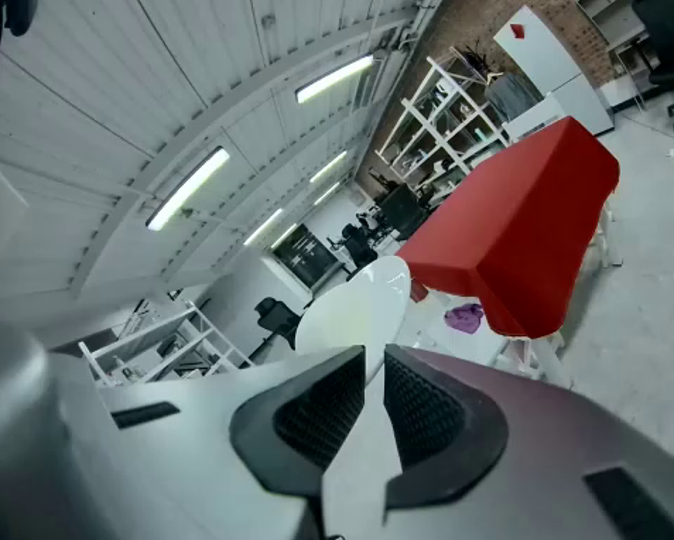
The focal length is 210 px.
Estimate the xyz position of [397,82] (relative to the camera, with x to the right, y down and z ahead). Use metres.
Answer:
(0.970, -3.416, 2.926)

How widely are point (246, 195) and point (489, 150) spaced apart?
12.632ft

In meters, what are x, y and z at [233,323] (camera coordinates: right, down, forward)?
(-2.608, 1.347, 5.306)

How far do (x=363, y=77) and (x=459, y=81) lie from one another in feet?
5.149

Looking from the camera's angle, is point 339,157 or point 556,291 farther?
point 339,157

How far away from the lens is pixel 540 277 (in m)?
0.355

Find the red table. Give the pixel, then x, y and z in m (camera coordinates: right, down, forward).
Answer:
[526, 228], at (0.418, -0.085, 0.354)

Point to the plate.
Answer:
[351, 306]

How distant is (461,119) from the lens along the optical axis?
255.0 cm

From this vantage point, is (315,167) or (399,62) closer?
(399,62)

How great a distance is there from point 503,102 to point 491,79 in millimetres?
314

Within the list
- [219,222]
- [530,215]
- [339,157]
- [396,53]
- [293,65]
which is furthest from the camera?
[339,157]

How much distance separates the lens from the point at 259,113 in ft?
7.174

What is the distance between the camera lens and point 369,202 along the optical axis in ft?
17.104

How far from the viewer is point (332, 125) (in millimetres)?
3414

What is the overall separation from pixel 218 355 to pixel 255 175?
290.8 centimetres

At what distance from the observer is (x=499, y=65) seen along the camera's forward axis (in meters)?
1.276

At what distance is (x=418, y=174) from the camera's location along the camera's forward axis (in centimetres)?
451.9

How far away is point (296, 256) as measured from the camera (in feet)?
17.008
